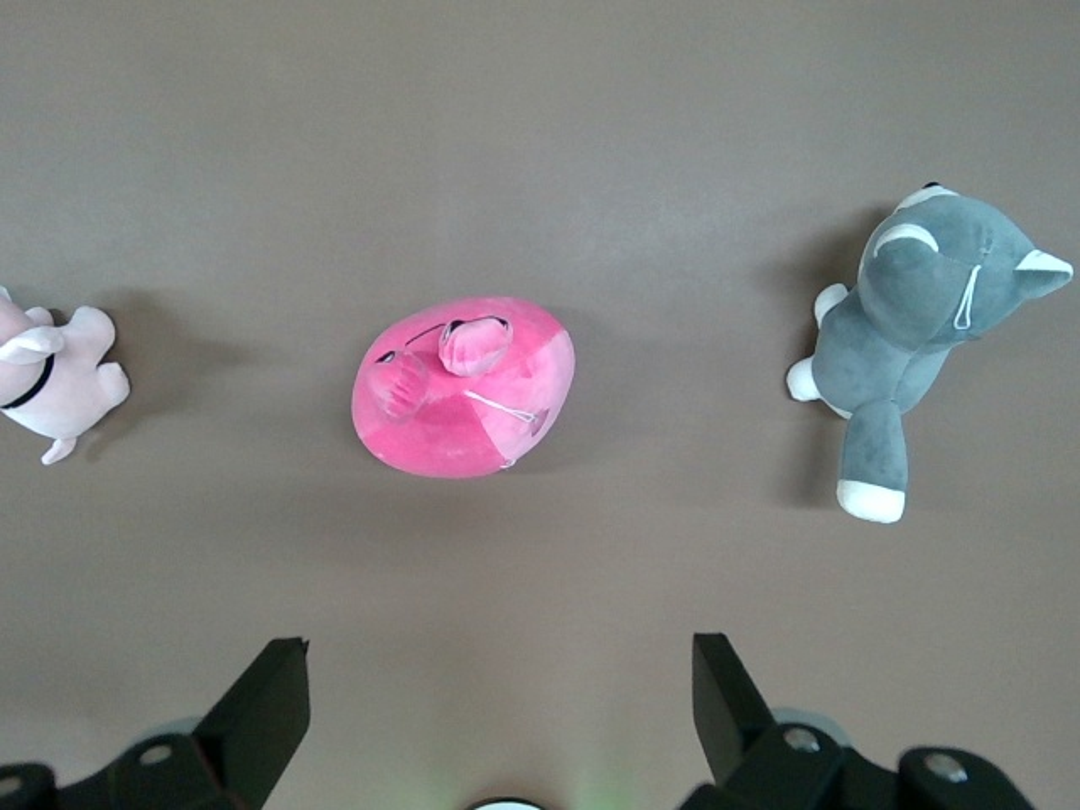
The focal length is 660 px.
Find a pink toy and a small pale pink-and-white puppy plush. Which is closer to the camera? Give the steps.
Pink toy: at (464, 388), depth ≈ 47.1 cm
Small pale pink-and-white puppy plush: at (51, 380), depth ≈ 54.2 cm
Depths: 47.1 < 54.2
Answer: pink toy
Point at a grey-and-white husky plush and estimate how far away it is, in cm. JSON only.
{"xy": [912, 338], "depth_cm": 49.9}
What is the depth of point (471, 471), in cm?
53.5
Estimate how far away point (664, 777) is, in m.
0.690
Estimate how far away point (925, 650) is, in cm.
66.4
